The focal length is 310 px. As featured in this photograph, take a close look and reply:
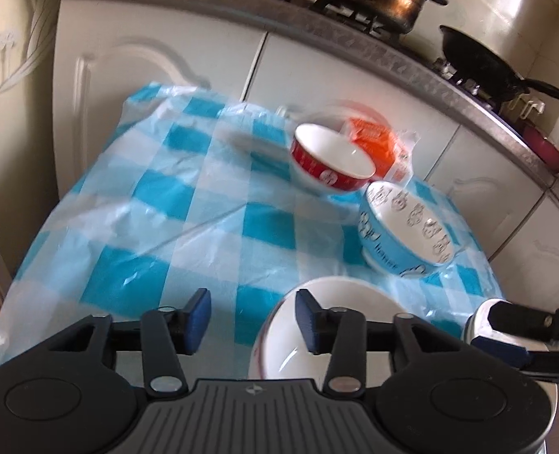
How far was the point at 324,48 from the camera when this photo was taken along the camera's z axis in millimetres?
430

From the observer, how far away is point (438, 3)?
55.0 cm

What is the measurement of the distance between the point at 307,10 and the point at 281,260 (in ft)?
1.211

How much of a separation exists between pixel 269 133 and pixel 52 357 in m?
0.443

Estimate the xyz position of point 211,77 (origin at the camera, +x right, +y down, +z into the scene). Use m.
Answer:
(-0.113, -0.255, 0.467)

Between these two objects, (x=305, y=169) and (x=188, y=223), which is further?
(x=305, y=169)

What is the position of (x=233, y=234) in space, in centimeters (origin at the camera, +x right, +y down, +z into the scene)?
(-4.2, 0.7, 27.9)

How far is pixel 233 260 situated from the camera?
25.7cm

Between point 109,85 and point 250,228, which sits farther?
point 109,85

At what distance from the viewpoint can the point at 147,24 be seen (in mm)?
392

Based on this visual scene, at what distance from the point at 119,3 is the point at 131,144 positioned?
31.2 centimetres

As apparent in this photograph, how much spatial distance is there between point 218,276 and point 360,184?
0.687ft

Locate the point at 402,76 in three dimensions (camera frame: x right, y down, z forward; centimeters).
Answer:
(20.9, -24.8, 43.6)

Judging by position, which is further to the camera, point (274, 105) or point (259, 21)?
point (274, 105)

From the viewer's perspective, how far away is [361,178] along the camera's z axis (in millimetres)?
345

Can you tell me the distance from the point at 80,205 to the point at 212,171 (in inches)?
6.00

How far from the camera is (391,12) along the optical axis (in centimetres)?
50.6

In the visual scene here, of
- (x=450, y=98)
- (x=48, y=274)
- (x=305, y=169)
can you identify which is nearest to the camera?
(x=48, y=274)

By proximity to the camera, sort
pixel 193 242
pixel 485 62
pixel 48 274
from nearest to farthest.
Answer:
1. pixel 48 274
2. pixel 193 242
3. pixel 485 62

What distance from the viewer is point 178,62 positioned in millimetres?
445

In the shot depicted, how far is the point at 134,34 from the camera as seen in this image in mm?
401

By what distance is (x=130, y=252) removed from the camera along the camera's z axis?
8.40 inches

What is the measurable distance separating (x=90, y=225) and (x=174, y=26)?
37.9 centimetres
